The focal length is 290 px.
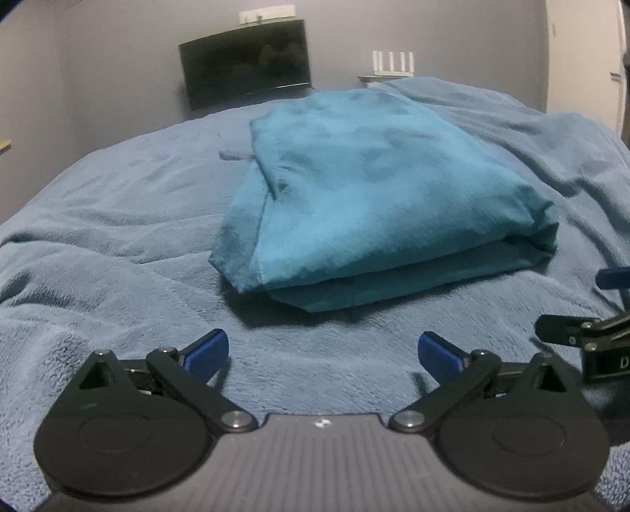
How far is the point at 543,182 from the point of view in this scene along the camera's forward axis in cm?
33.8

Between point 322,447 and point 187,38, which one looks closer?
point 322,447

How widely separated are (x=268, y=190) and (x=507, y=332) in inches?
9.32

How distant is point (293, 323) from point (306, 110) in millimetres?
313

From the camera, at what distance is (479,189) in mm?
193

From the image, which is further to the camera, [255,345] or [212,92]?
[212,92]

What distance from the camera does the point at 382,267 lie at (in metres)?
0.20

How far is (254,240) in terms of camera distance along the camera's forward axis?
22.1 cm

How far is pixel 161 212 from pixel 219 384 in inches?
10.87

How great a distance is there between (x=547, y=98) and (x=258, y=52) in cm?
247.8

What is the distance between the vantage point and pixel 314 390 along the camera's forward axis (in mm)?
154

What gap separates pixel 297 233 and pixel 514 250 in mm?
189

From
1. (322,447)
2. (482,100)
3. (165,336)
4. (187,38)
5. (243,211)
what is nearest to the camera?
(322,447)

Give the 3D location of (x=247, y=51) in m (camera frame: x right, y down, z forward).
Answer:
(-0.454, -1.305, 1.413)

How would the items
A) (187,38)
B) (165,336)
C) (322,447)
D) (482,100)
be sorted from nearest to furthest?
(322,447), (165,336), (482,100), (187,38)

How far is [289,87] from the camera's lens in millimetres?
1610

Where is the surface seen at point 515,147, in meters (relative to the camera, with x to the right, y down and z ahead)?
(0.349, -0.207, 0.411)

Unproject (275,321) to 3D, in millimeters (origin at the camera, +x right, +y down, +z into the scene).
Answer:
(-33, 42, 202)

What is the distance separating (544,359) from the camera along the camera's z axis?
75 millimetres

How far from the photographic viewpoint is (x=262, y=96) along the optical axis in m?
1.63

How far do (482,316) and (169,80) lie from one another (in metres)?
2.17

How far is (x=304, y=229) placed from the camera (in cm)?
20.9

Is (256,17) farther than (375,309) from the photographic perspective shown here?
Yes
